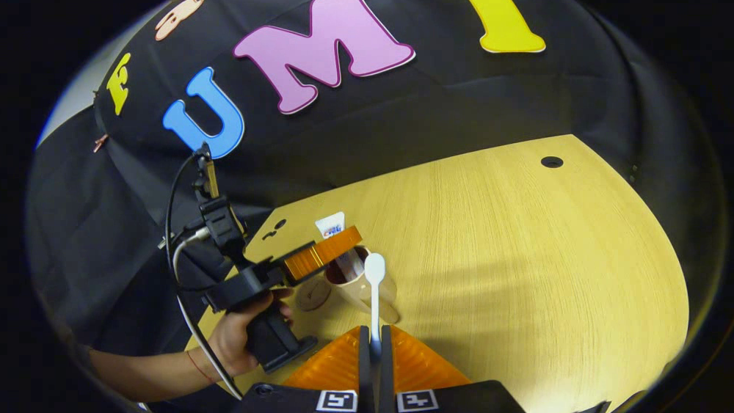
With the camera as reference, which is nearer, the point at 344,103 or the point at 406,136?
the point at 344,103

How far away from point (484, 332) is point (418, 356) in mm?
206

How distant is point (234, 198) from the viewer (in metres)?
0.856

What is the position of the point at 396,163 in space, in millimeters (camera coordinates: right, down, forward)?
(84, -138, 661)

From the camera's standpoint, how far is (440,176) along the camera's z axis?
1.868ft

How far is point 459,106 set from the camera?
48.8cm

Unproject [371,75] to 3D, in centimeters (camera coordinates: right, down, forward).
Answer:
(0.9, -33.4, 45.7)

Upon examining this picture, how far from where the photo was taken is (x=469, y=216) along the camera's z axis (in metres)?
0.411

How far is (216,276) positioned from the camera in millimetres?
1001

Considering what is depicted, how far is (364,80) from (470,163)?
0.345 m

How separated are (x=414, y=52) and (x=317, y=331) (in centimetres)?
64.8

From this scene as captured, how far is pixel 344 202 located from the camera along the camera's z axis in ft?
2.285

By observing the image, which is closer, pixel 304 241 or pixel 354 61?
pixel 354 61

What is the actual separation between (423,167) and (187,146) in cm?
79.9

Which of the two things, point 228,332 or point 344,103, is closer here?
point 228,332

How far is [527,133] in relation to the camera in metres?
0.500

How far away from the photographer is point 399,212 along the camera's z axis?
524 millimetres
